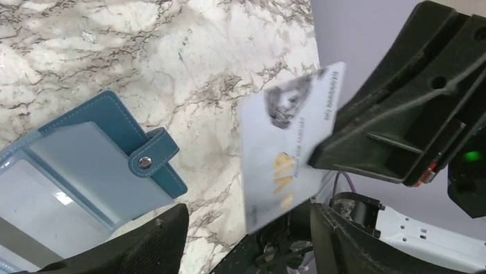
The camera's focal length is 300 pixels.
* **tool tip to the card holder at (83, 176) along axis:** 2.6 inches
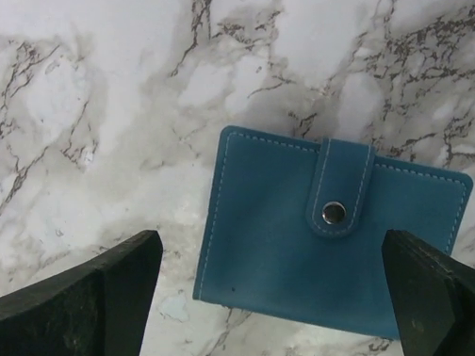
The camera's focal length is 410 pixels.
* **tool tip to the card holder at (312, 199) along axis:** 0.8 inches
